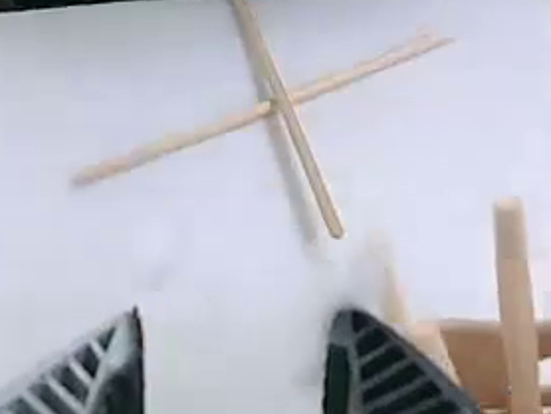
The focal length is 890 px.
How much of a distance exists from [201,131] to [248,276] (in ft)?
0.24

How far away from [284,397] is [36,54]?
20.0 centimetres

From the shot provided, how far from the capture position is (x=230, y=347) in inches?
12.81

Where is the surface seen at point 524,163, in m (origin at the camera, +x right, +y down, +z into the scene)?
(0.099, -0.018, 0.370)

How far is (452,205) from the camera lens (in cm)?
35.9

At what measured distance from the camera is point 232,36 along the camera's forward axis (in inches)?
16.25

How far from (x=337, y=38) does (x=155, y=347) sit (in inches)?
6.71

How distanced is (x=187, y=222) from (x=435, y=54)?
139 mm

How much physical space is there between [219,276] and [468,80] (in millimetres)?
143

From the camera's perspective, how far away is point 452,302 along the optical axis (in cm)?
33.5

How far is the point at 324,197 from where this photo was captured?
0.36 m

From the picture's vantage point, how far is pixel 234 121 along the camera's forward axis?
38.4 centimetres

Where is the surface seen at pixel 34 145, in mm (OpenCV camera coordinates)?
(-104, -26, 377)

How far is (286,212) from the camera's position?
358 millimetres

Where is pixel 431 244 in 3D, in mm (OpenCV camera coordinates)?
(59, 14, 349)

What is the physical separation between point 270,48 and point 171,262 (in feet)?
0.39

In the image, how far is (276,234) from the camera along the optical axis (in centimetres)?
35.2

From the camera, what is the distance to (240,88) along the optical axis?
0.40 metres
